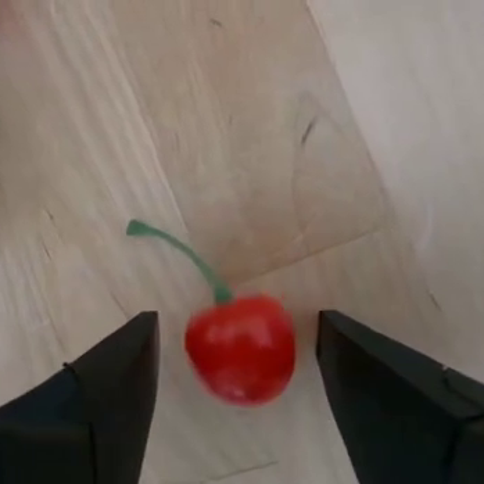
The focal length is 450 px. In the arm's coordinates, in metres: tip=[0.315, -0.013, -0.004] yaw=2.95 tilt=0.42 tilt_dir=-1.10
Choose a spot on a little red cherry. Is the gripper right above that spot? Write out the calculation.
Little red cherry: pixel (237, 344)
Going straight down, the gripper lands at: (238, 329)
Gap right in the picture ≈ 0.001 m
Gap up in the picture ≈ -0.001 m
Picture right, in the arm's axes = (cos(yaw), sin(yaw)) = (cos(2.95), sin(2.95)) = (-0.982, 0.190)
Picture up, in the arm's axes = (-sin(yaw), cos(yaw)) = (-0.190, -0.982)
Move = gap right × picture right + gap up × picture up = 0.001 × (-0.982, 0.190) + (-0.001) × (-0.190, -0.982) = (-0.001, 0.001) m
Goal = tip + move = (0.315, -0.013) + (-0.001, 0.001) = (0.314, -0.012) m
Distance to move = √((-0.001)² + 0.001²) = 0.001 m
Lined up (within 0.02 m)? 0.001 < 0.02, so yes
